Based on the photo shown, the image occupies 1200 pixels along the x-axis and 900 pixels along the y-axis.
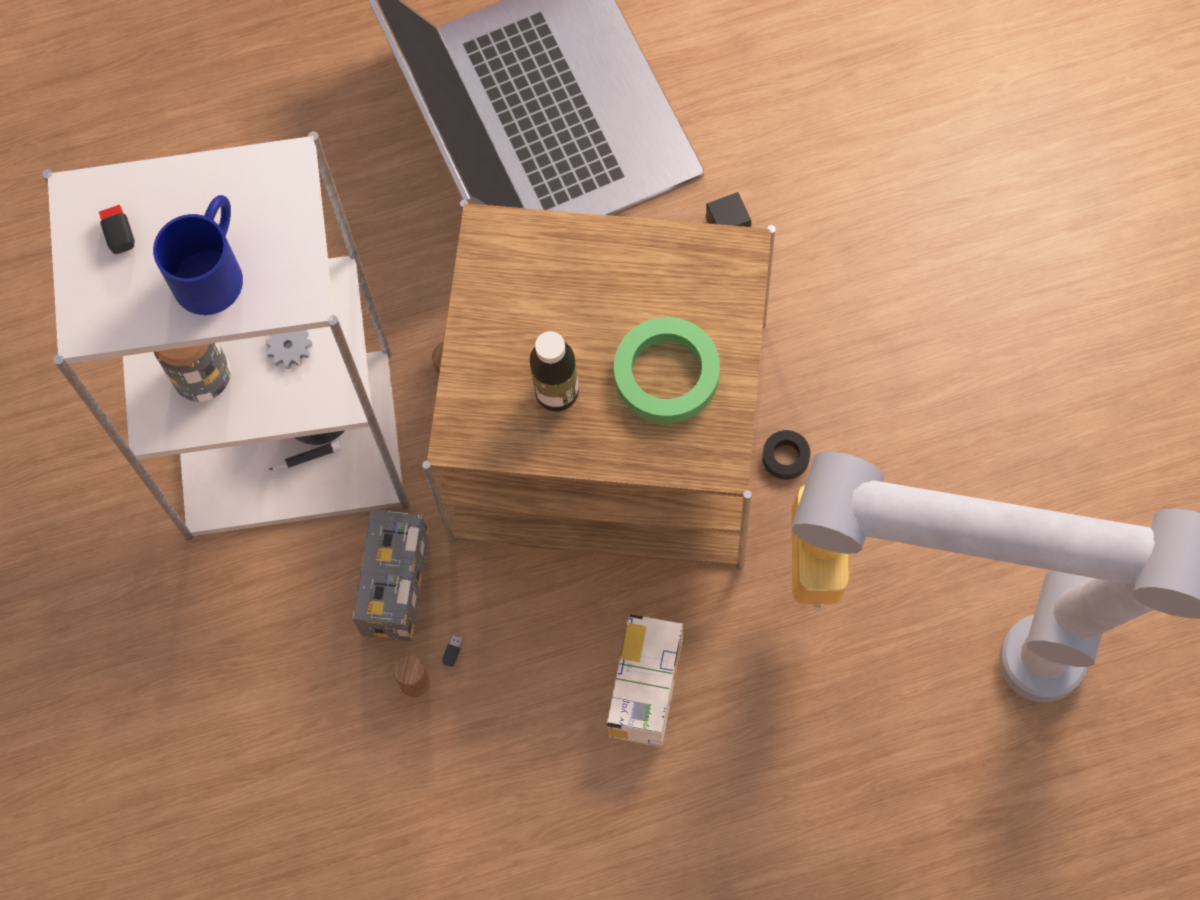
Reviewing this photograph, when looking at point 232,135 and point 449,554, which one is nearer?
point 449,554

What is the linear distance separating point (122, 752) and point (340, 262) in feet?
2.069

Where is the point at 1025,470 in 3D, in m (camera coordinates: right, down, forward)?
(0.509, 0.025, 2.542)

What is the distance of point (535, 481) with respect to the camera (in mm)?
2407

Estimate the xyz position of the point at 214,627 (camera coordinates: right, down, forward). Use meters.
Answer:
(-0.456, 0.210, 2.511)

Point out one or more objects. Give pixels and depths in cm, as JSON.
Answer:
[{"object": "plug", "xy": [116, 229], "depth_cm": 203.4}]

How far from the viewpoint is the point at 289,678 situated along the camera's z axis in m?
2.488

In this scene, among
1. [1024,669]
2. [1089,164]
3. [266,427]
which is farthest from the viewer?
[1089,164]

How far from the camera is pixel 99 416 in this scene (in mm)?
2146

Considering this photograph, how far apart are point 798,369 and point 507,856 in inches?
26.92

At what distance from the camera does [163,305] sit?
2027 millimetres

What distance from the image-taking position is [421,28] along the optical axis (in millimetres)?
2677

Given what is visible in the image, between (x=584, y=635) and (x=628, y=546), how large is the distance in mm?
118

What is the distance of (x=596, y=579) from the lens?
251.5 cm

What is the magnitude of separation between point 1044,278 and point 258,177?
1043mm

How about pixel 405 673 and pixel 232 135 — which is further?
pixel 232 135

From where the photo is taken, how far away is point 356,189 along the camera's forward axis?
269.7 centimetres

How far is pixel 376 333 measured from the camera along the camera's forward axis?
2549 millimetres
